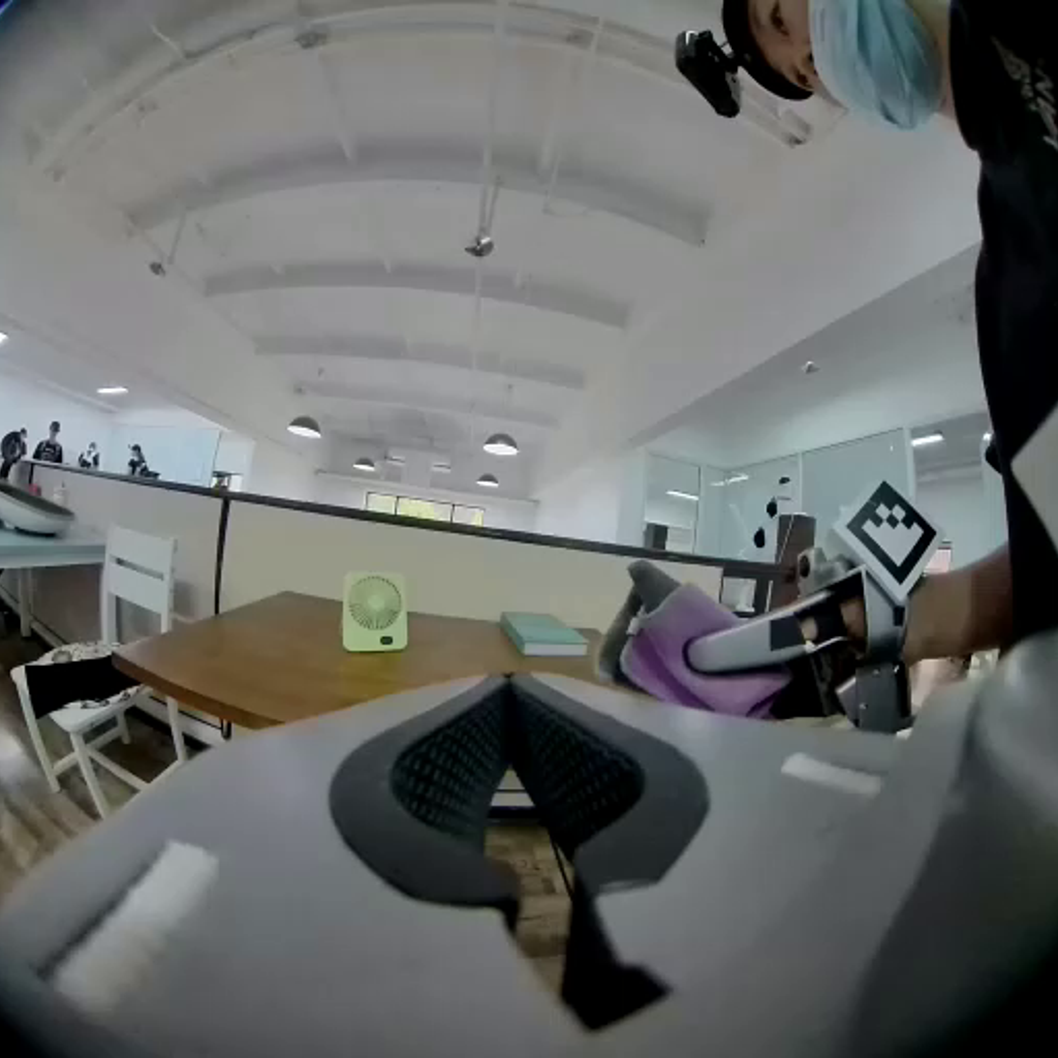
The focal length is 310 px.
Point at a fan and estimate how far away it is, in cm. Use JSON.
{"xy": [375, 614], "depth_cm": 59.8}
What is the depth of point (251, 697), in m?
0.325
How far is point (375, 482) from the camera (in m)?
6.234
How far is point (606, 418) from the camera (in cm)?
388.1
